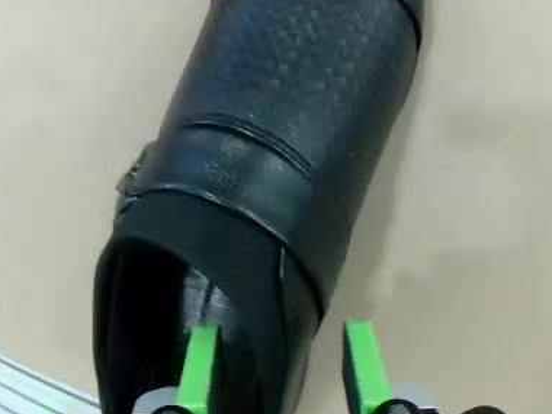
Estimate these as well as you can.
Q: Farther one, the spot at [392, 193] or the spot at [266, 358]?
A: the spot at [392, 193]
Q: Farther one, the spot at [108, 218] or the spot at [506, 83]?
A: the spot at [108, 218]
Q: Farther one, the spot at [41, 89] or the spot at [541, 347]?
A: the spot at [41, 89]
Q: So how far away from us is the spot at [530, 385] in this picture in cm?
A: 20 cm
Q: Roughly how far is the spot at [266, 358] from the spot at [541, 347] in the actual scene in cm?
A: 13 cm
